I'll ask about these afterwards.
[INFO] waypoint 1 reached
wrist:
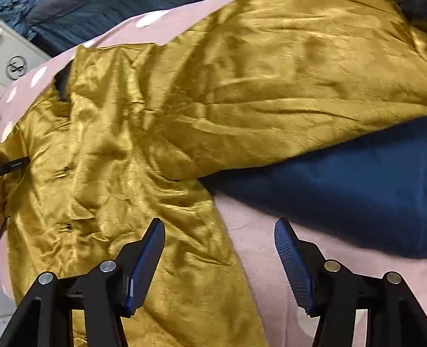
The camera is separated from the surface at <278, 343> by 0.183 metres.
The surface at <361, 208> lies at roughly 0.165 metres from the camera.
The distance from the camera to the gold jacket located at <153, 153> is 0.242 metres.
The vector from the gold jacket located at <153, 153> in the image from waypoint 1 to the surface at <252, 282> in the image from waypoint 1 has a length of 0.172 metres.
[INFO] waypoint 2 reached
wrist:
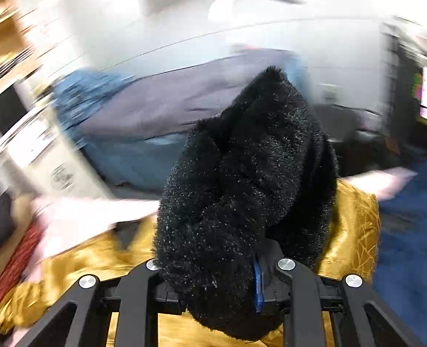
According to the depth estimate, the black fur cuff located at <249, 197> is 0.085 metres from the camera.
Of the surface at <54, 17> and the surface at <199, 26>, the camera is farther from the surface at <54, 17>.
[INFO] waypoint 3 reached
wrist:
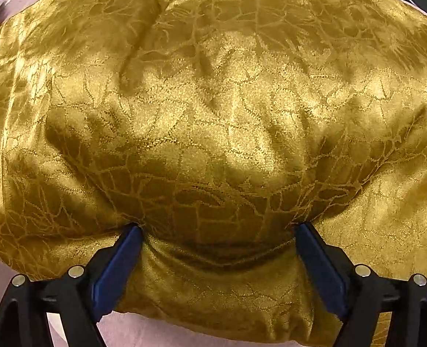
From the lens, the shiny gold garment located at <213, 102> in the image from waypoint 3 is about 0.083 metres away.
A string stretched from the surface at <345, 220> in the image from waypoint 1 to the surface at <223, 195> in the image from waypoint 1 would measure 0.128 metres.
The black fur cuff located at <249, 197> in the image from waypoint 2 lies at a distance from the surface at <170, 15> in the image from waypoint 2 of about 1.904 metres.
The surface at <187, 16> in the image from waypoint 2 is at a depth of 1.412 metres.
